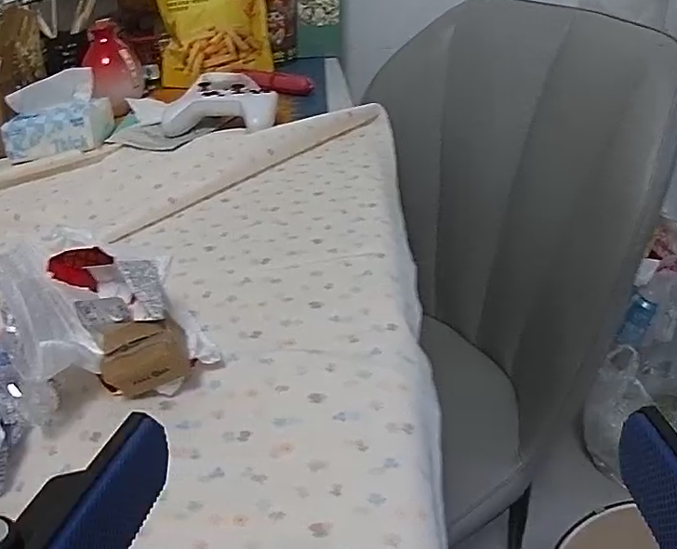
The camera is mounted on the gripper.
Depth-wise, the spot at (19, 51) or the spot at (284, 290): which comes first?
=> The spot at (284, 290)
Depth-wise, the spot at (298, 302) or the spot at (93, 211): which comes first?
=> The spot at (298, 302)
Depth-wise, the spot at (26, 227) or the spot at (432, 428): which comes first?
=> The spot at (432, 428)
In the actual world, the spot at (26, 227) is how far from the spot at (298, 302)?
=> 32.3 cm
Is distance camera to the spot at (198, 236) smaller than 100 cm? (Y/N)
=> Y
